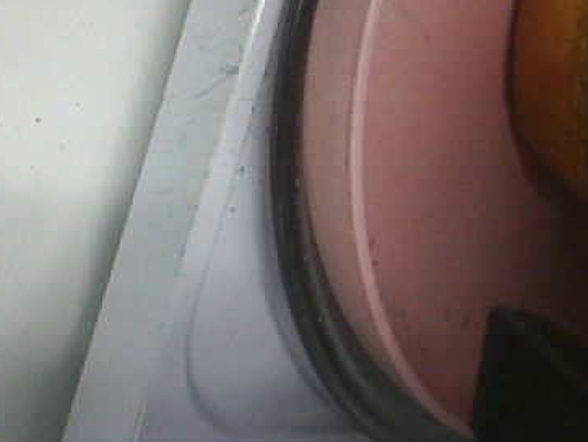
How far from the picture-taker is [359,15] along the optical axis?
6.40 inches

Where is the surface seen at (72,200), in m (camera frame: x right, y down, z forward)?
(-0.062, -0.006, 0.223)

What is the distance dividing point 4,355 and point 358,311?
0.100 meters

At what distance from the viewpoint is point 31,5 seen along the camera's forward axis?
0.201m

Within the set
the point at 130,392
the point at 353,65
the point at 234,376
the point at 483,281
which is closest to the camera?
the point at 353,65

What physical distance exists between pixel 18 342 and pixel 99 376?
1.33 inches

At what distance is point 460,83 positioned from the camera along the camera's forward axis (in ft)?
0.764

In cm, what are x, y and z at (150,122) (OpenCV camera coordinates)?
(-4.2, -2.9, 23.4)

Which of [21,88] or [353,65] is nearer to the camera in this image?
[353,65]

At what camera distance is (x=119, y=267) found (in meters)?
0.209

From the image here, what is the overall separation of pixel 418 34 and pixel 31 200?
113 mm

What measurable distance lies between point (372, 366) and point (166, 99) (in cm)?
9.6

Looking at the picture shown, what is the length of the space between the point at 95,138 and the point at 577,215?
0.163 m

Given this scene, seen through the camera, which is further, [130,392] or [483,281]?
[483,281]

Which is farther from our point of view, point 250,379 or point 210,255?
point 250,379

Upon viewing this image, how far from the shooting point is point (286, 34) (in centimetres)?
19.5

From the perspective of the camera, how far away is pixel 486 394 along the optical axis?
0.125m

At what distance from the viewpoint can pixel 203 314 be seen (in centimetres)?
20.6

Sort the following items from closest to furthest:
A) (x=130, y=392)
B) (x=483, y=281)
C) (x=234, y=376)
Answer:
(x=130, y=392) < (x=234, y=376) < (x=483, y=281)

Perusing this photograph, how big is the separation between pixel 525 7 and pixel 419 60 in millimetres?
40

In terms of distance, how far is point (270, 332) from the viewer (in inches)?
8.82

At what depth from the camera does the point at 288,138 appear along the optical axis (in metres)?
0.199

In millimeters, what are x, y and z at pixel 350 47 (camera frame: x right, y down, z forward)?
(11, -35, 166)
